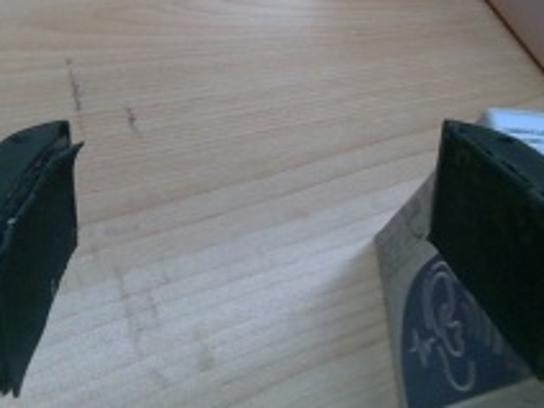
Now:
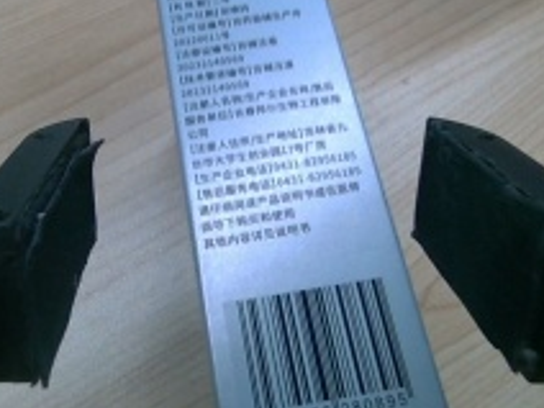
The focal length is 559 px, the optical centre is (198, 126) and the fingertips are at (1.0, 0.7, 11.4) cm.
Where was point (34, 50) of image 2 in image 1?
[249, 139]
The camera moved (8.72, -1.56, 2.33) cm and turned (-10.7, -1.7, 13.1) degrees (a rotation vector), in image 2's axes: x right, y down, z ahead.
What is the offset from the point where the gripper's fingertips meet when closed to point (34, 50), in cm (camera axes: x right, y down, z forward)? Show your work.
Match in image 1: (249, 139)
Lens distortion: small
Without the rotation = (249, 139) rotated by (10.7, 1.7, -13.1) degrees = (256, 20)
Parallax in x = 256 - 34 = 222 px
Pixels from centre = 256 - 198 = 58 px
Depth = (focal length × move right - pixels from centre × move ahead) / parallax = (559 × 8.72 - 58 × 2.33) / 222 = (4874.48 - 135.14) / 222 = 4739.34 / 222 = 21.3 cm
Right of the camera = (x - centre x) × depth / focal length = (34 - 198) × 21.3 / 559 = -6.2 cm
Down from the camera = (y - centre y) × depth / focal length = (50 - 126) × 21.3 / 559 = -2.9 cm
From the fingertips = (right, down, depth) - fingertips = (-6.2, -2.9, 21.3) - (1.0, 0.7, 11.4) = (-7.2, -3.6, 9.9) cm
Between the fingers? no
